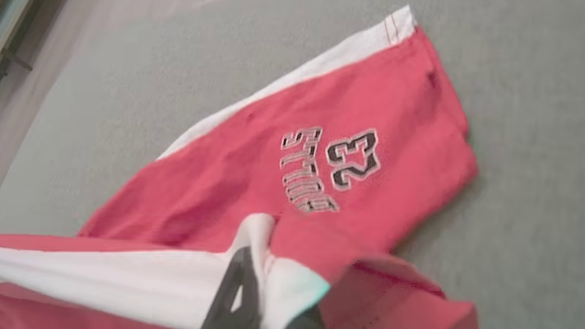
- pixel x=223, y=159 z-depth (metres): 0.28
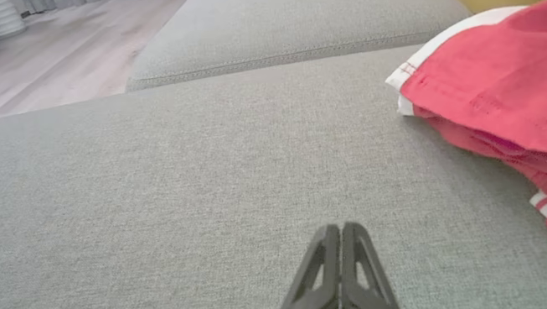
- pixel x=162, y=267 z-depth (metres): 0.21
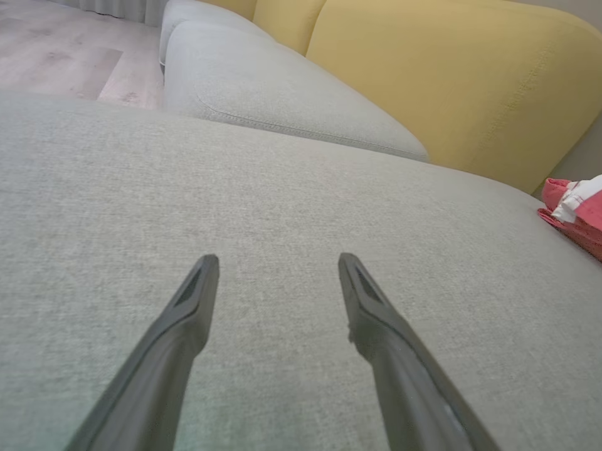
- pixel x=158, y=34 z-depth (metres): 2.62
